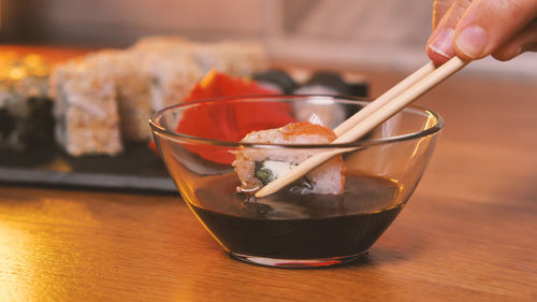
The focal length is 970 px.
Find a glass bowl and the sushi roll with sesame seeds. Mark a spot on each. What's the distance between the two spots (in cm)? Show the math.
Glass bowl: at (293, 205), depth ≈ 32.2 cm
Sushi roll with sesame seeds: at (288, 159), depth ≈ 31.5 cm
Offset in the image plane ≈ 1.5 cm
Depth offset = 32.2 − 31.5 = 0.7 cm
Total distance = √(offset in the image plane² + depth offset²) = √(1.5² + 0.7²) = 1.7 cm
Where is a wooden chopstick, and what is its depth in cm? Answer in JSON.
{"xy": [369, 119], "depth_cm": 33.1}
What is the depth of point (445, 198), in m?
0.437
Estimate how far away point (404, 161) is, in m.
0.329
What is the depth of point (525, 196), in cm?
44.1
